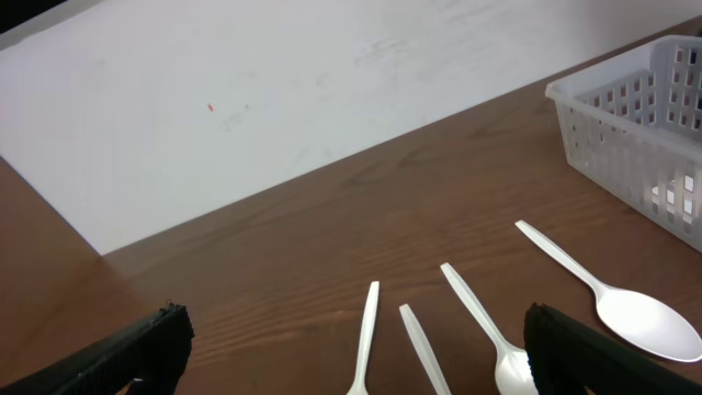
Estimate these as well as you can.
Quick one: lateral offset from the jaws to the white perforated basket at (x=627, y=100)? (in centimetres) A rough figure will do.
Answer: It's 27 cm right.
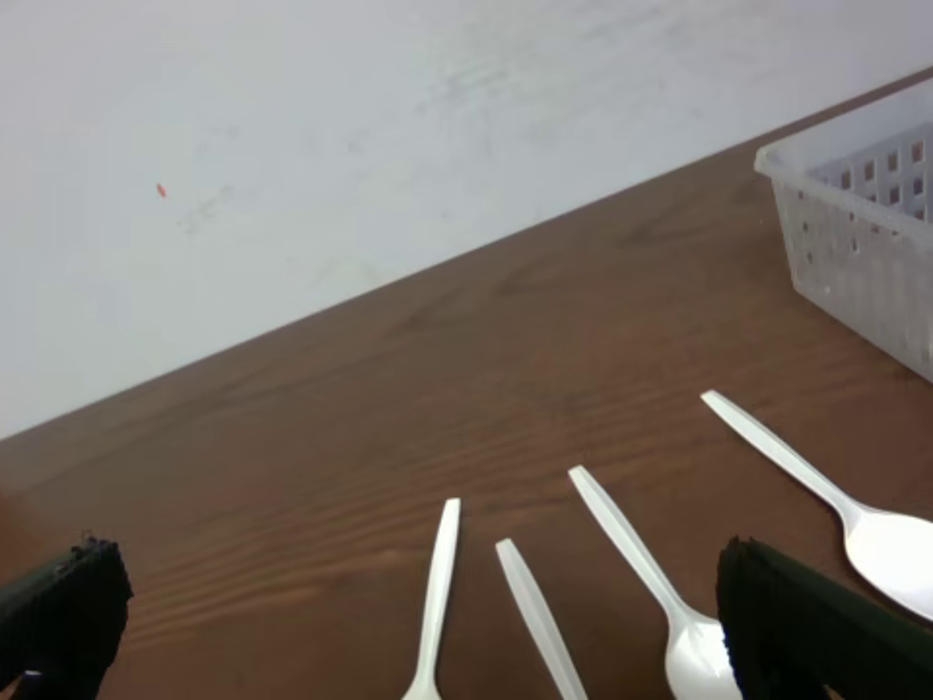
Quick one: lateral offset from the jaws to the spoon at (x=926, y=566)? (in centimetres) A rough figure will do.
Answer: It's 18 cm right.
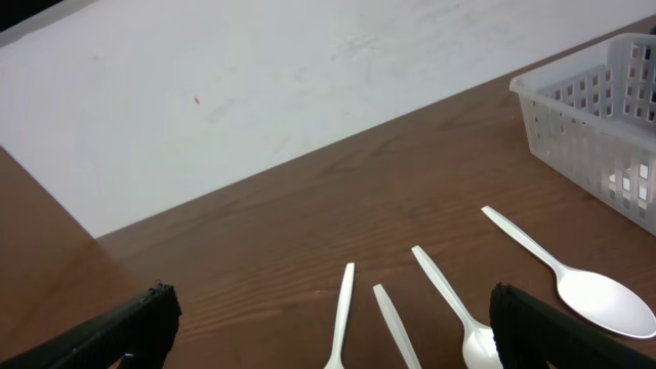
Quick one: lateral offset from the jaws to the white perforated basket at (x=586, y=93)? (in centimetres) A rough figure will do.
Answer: It's 27 cm right.
